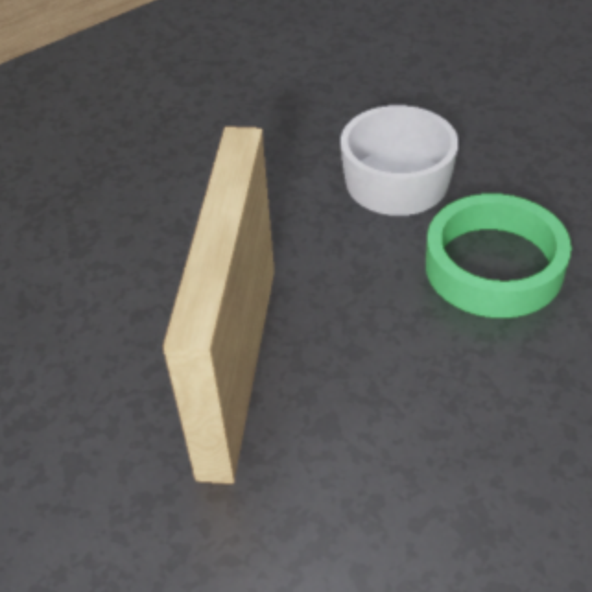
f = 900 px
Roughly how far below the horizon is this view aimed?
approx. 47 deg
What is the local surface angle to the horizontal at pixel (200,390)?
approx. 90 deg
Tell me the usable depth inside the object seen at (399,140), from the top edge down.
approx. 35 mm
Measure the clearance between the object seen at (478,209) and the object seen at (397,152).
approx. 22 mm
